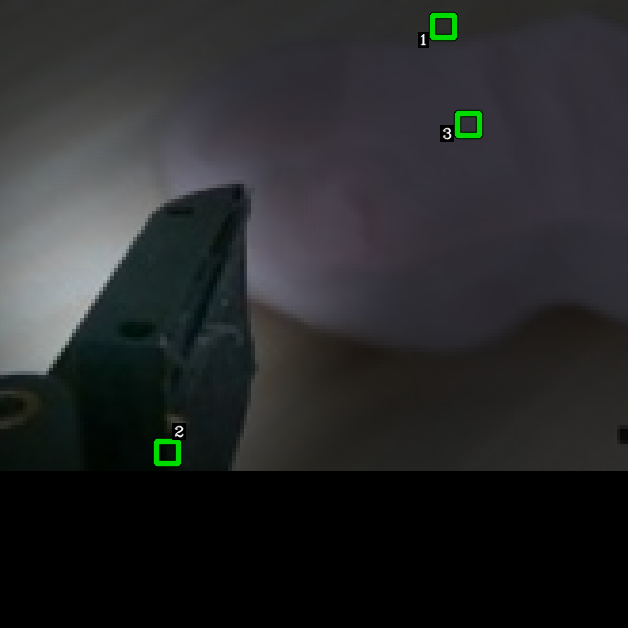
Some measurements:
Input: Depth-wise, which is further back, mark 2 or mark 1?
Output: mark 1
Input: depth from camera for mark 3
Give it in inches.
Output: 6.9 inches
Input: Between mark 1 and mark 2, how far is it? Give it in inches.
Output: 5.5 inches
